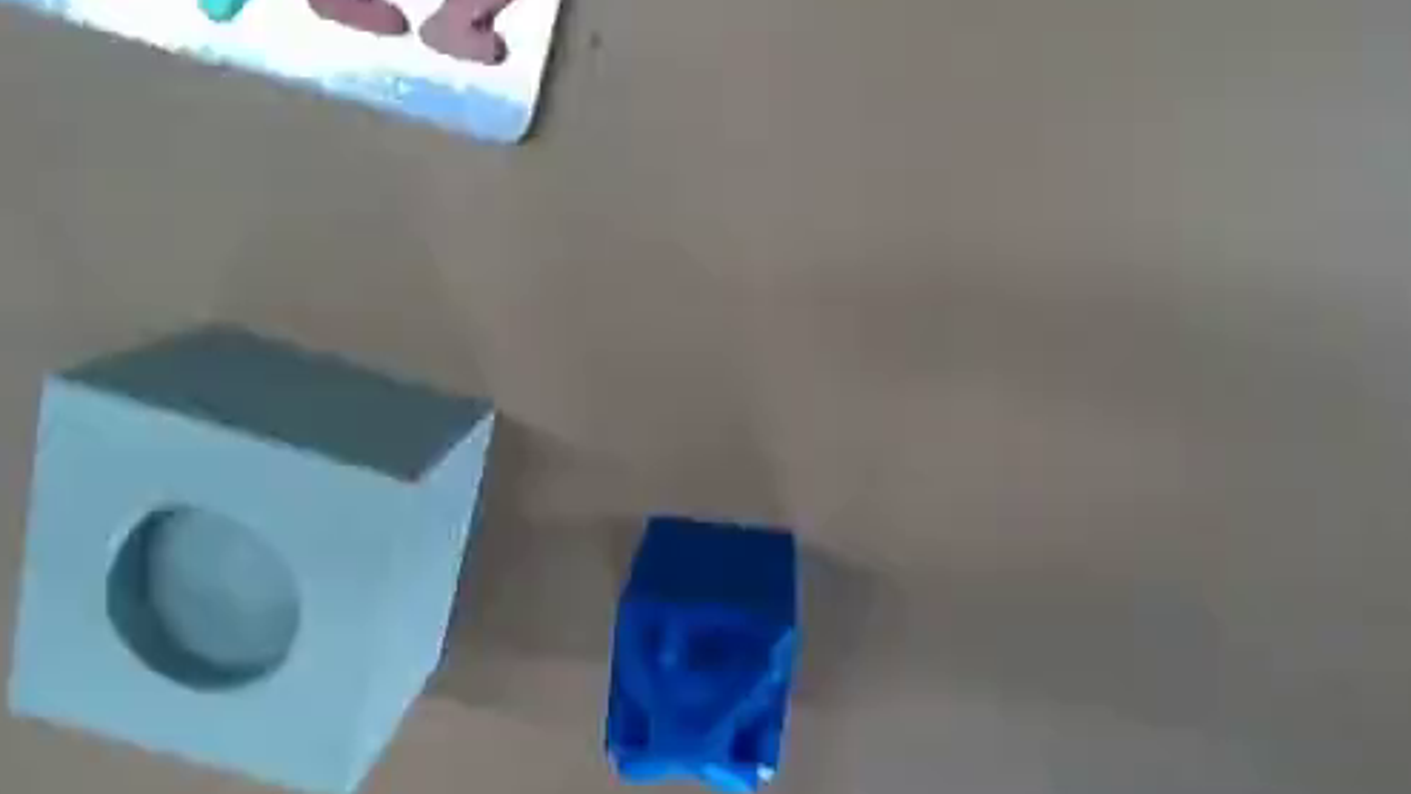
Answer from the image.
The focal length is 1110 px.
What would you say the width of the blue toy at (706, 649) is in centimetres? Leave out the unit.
4.5

